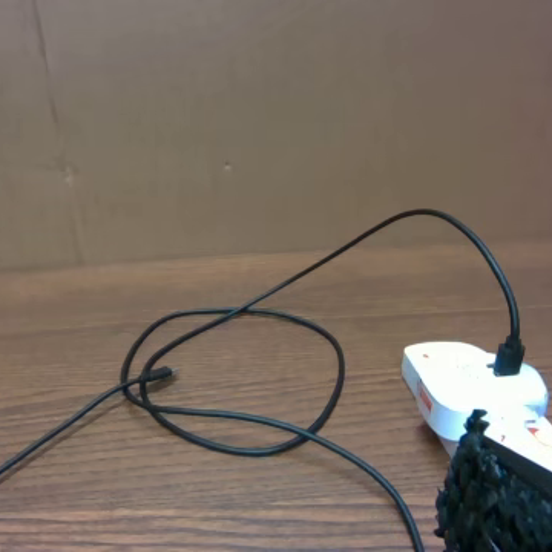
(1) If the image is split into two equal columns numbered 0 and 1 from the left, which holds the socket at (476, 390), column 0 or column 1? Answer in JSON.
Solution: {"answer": "column 1"}
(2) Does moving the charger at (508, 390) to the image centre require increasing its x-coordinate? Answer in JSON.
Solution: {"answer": "no"}
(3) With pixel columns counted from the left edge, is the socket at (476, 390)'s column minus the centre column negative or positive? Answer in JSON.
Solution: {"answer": "positive"}
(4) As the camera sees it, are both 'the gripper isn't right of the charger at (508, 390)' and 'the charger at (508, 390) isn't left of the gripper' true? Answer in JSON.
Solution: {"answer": "yes"}
